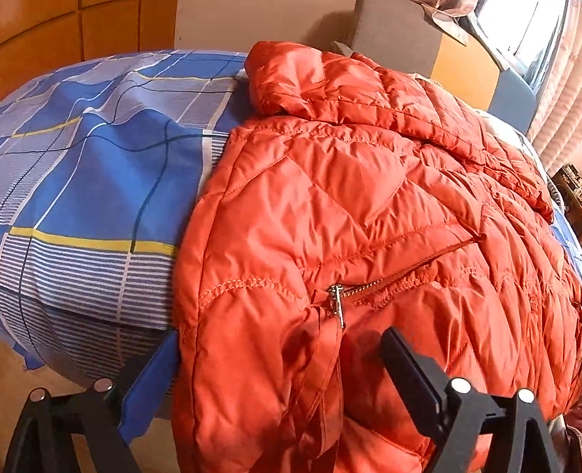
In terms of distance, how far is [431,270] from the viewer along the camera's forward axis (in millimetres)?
147

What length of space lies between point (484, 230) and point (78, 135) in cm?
39.4

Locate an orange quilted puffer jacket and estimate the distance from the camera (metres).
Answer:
[367,213], 0.167 metres

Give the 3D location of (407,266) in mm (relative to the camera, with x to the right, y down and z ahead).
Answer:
(72, 17, 151)

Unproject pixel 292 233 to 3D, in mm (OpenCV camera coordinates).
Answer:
(1, -2, 143)

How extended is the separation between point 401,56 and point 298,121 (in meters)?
1.044

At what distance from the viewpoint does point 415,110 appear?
254mm

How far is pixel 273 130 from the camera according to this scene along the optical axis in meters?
0.210

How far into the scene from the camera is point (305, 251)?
14.4 centimetres

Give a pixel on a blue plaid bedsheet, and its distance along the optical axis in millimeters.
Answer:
[66,179], 166 millimeters

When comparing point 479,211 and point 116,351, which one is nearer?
point 116,351

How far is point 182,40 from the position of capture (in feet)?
3.773

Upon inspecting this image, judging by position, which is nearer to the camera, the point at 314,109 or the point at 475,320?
the point at 475,320

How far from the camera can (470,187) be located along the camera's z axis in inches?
8.53

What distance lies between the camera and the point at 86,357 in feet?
0.379

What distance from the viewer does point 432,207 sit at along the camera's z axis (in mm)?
182

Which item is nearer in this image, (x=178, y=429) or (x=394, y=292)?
(x=178, y=429)

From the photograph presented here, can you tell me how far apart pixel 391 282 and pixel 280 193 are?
0.084 metres

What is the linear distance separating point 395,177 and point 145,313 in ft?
0.640
